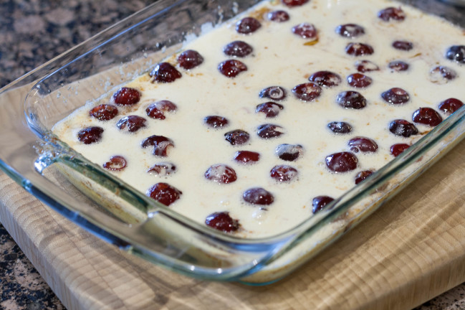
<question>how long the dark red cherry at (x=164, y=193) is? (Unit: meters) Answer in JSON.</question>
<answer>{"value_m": 0.022}</answer>
